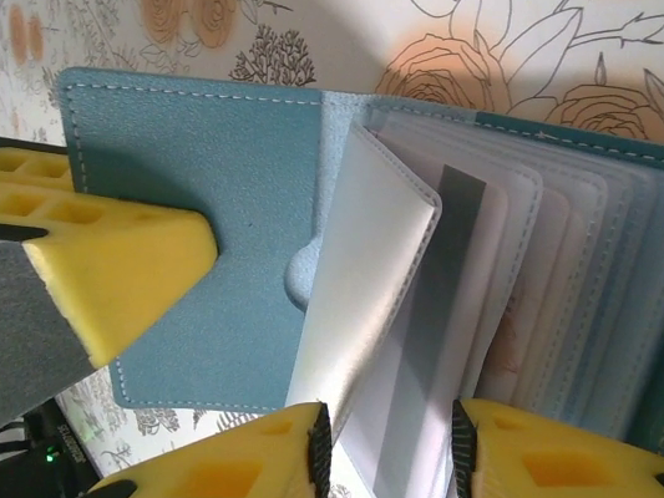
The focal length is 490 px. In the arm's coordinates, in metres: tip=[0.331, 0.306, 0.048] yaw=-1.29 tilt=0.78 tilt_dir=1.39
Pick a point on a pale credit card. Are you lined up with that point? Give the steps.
Pale credit card: pixel (439, 311)
Spot straight below the gripper: (418, 407)
Error right in the picture ≈ 0.005 m
Error up in the picture ≈ 0.020 m
Picture right, in the arm's axes = (cos(yaw), sin(yaw)) = (cos(-1.29), sin(-1.29)) = (0.277, -0.961)
Picture up, in the arm's axes = (-sin(yaw), cos(yaw)) = (0.961, 0.277)
Move = error right × picture right + error up × picture up = 0.005 × (0.277, -0.961) + 0.020 × (0.961, 0.277) = (0.021, 0.001) m
Target = tip + move = (0.331, 0.306) + (0.021, 0.001) = (0.352, 0.307) m
Length of the move = √(0.021² + 0.001²) = 0.021 m
Lined up (within 0.02 m)? 0.021 ≥ 0.02, so no
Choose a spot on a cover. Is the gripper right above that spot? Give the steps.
Cover: pixel (221, 201)
Spot straight below the gripper: (418, 407)
Error right in the picture ≈ -0.056 m
Error up in the picture ≈ 0.041 m
Picture right, in the arm's axes = (cos(yaw), sin(yaw)) = (cos(-1.29), sin(-1.29)) = (0.277, -0.961)
Picture up, in the arm's axes = (-sin(yaw), cos(yaw)) = (0.961, 0.277)
Move = error right × picture right + error up × picture up = -0.056 × (0.277, -0.961) + 0.041 × (0.961, 0.277) = (0.024, 0.065) m
Target = tip + move = (0.331, 0.306) + (0.024, 0.065) = (0.355, 0.371) m
Length of the move = √(0.024² + 0.065²) = 0.069 m
Lined up (within 0.02 m)? 0.069 ≥ 0.02, so no
